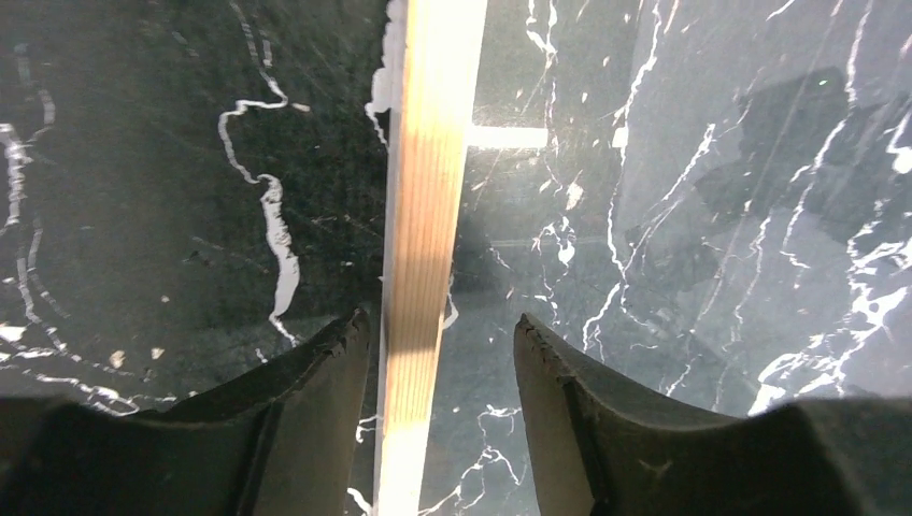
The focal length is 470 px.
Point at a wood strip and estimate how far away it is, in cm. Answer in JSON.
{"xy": [444, 24], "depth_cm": 10.2}
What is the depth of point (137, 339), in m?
0.145
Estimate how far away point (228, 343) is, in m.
0.152
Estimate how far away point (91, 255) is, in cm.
12.7
